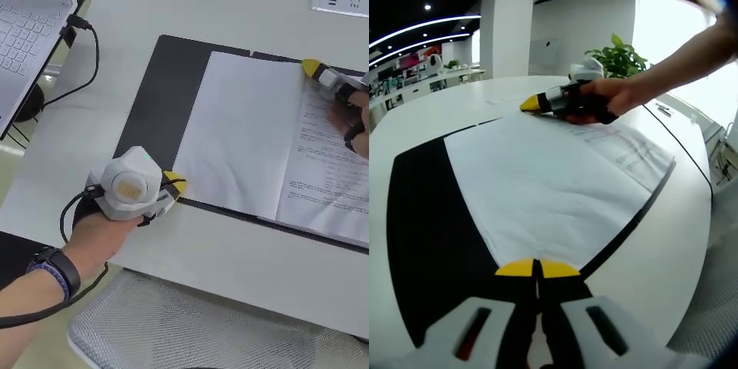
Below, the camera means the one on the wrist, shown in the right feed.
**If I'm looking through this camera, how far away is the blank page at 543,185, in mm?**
Around 180 mm

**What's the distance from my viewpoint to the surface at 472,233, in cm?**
Around 13 cm

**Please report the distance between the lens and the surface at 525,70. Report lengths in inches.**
Around 96 in

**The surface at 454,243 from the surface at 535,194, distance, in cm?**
Around 10 cm

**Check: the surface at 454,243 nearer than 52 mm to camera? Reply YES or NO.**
NO

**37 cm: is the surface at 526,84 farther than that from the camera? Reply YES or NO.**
YES

